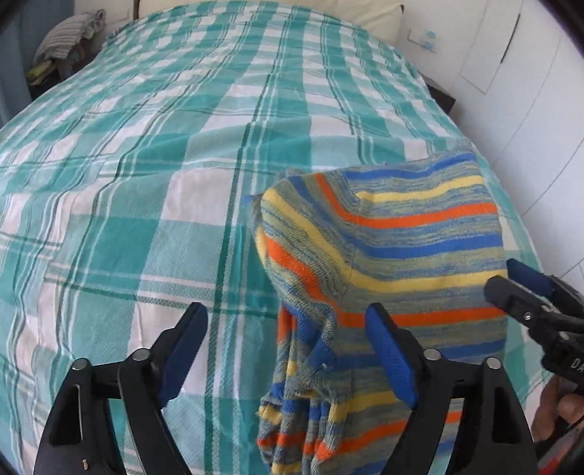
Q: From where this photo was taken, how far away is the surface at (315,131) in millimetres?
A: 333 mm
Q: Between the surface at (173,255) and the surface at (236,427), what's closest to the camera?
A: the surface at (236,427)
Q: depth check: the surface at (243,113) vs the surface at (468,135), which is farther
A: the surface at (468,135)
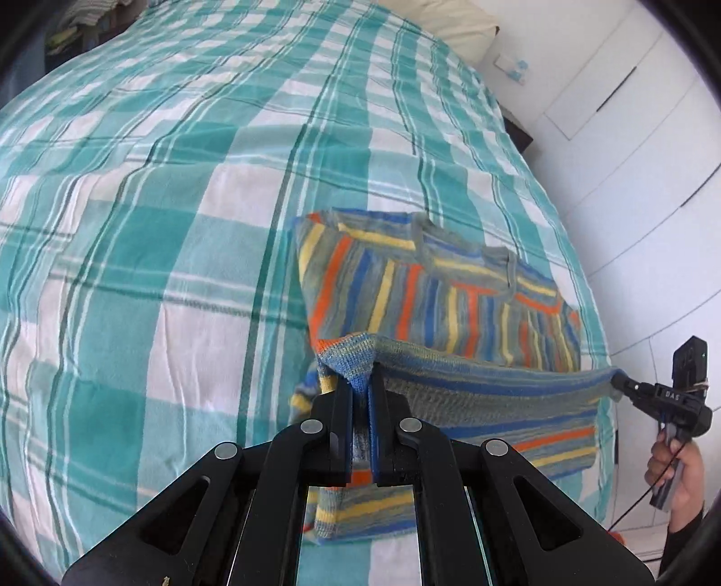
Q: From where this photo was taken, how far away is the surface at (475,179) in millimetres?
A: 410 mm
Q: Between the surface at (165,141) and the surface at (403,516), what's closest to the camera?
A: the surface at (403,516)
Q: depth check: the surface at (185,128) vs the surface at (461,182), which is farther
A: the surface at (461,182)
